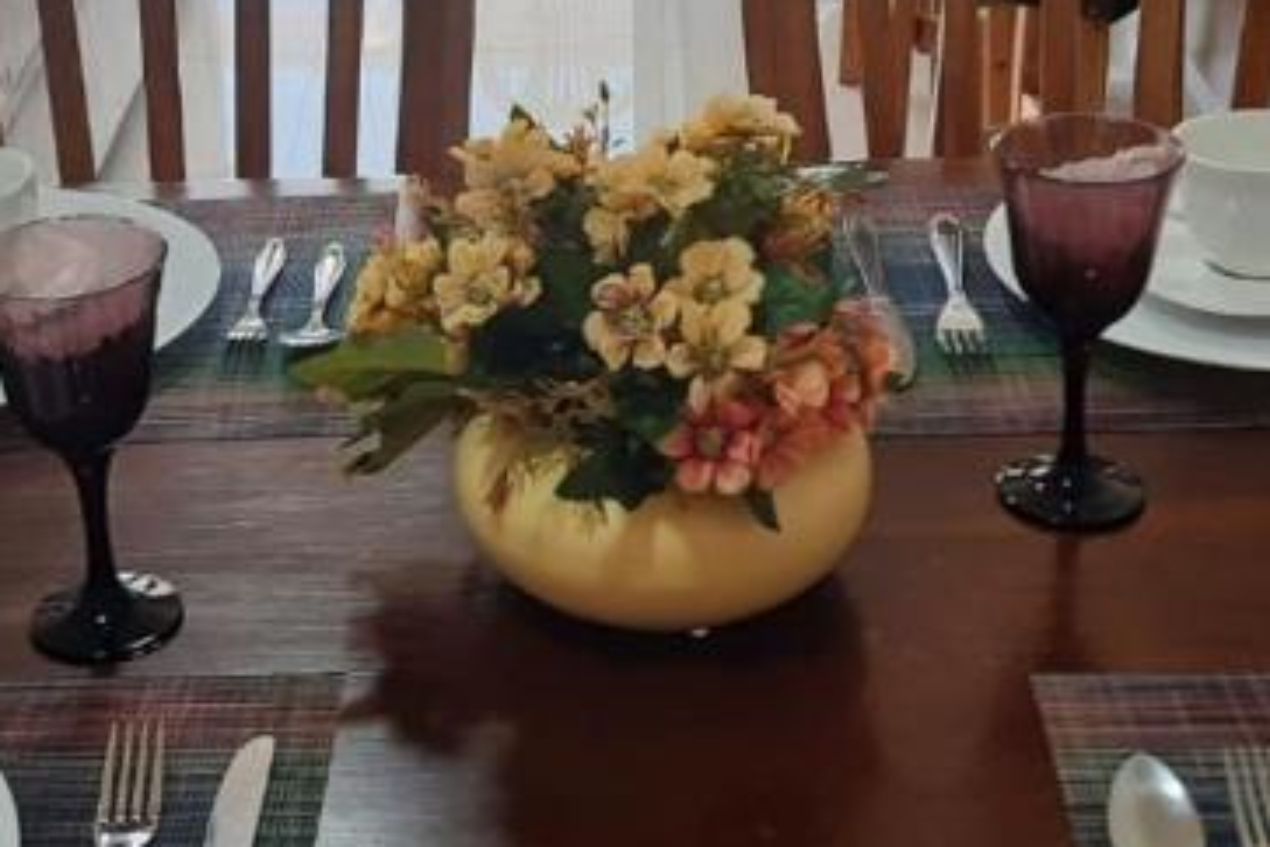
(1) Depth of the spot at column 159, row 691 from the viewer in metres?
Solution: 1.24
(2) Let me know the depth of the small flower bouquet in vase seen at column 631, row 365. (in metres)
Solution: 1.22
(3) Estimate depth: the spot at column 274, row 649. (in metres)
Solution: 1.27
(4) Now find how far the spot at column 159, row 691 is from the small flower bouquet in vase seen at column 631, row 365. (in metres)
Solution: 0.21
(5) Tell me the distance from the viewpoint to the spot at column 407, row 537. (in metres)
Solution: 1.35
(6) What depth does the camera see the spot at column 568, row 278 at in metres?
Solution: 1.25
